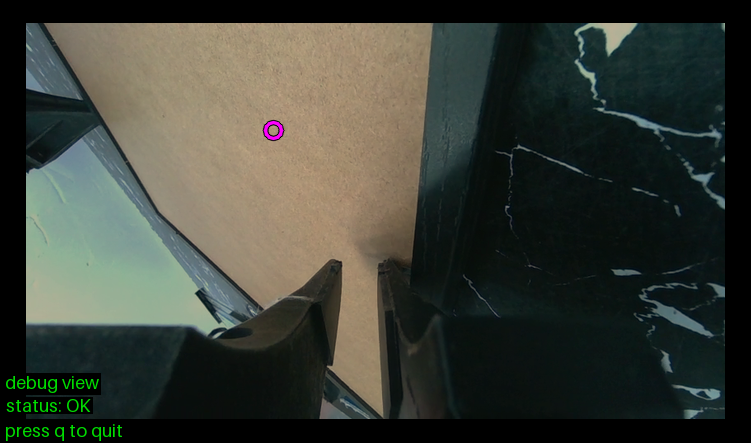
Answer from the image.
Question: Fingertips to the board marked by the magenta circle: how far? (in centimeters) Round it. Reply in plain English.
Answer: Measured at the fingertips, my distance to the board marked by the magenta circle is 7 cm.

